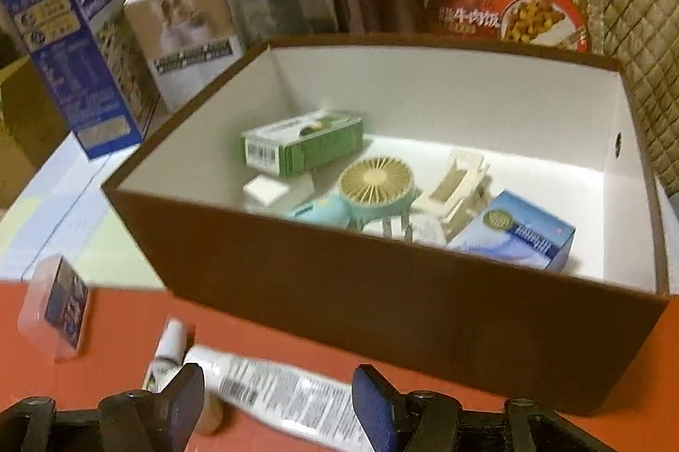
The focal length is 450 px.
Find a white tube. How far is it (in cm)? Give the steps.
Location: (300, 402)
Edge pixels: (273, 427), (296, 367)
Apparent size = sqrt((296 - 273)**2 + (427 - 367)**2) = 64 px
Actual size ~ 4.2 cm
Depth = focal length * actual size / apparent size = 450 * 4.2 / 64 = 29.5 cm
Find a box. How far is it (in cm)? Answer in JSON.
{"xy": [551, 122], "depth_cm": 32.8}
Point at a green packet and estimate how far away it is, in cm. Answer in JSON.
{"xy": [290, 147], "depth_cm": 36.9}
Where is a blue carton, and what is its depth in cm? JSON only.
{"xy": [511, 231], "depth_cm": 26.8}
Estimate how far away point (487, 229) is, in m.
0.27
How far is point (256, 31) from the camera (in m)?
0.52
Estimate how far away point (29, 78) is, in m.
1.08
